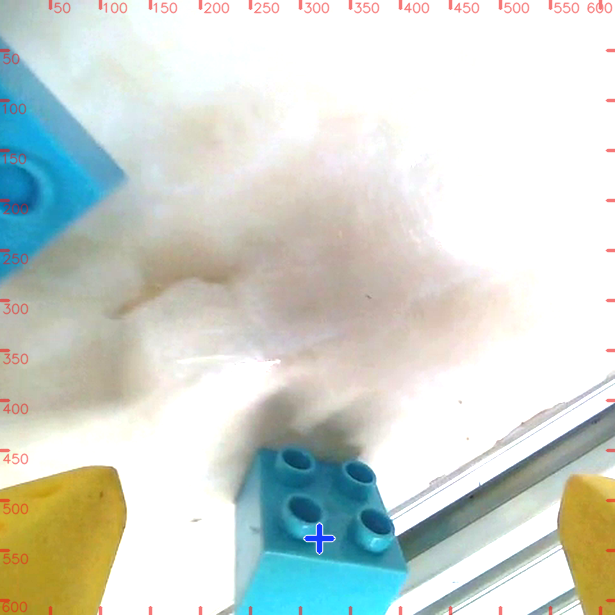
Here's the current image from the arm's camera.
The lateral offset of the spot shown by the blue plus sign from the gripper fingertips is 0.5 cm left.
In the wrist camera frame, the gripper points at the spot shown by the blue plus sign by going down.
